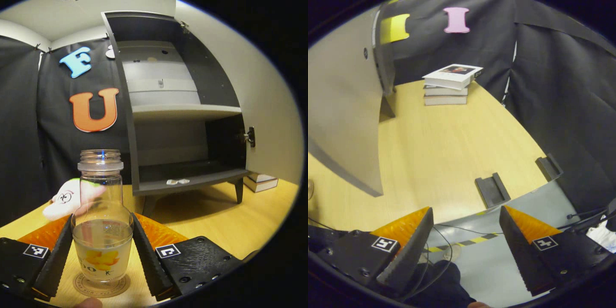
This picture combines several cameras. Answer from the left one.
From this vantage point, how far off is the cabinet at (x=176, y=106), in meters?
0.284 m
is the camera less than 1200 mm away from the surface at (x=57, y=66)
yes
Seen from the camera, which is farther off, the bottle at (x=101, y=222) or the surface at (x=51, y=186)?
the surface at (x=51, y=186)
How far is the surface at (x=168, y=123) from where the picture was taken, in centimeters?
54.8 cm
